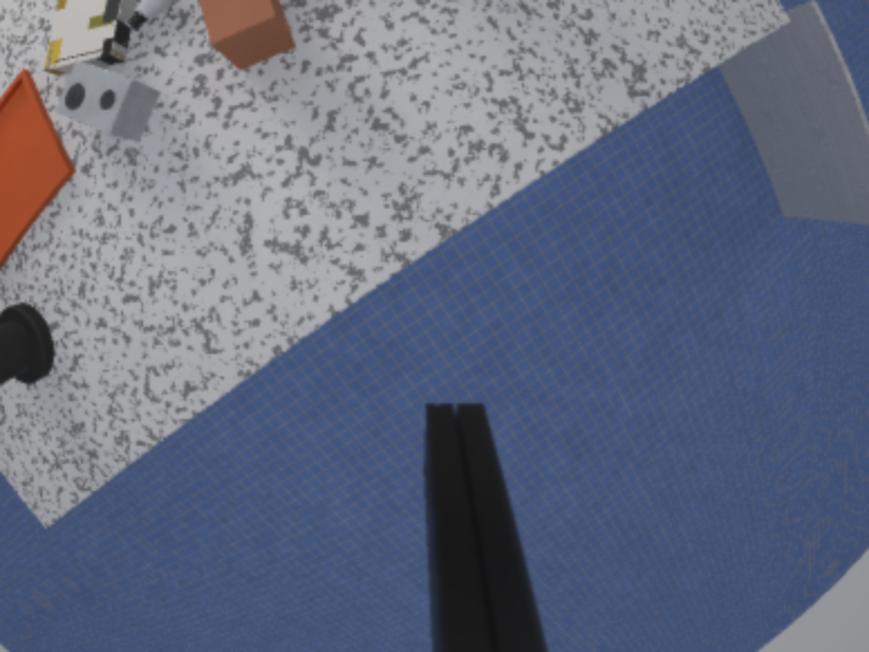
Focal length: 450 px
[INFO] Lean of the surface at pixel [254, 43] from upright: 0 deg
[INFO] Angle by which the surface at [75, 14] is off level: 0 deg
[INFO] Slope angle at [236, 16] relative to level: 1 deg
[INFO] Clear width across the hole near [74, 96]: 25 mm
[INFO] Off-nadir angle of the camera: 15 deg
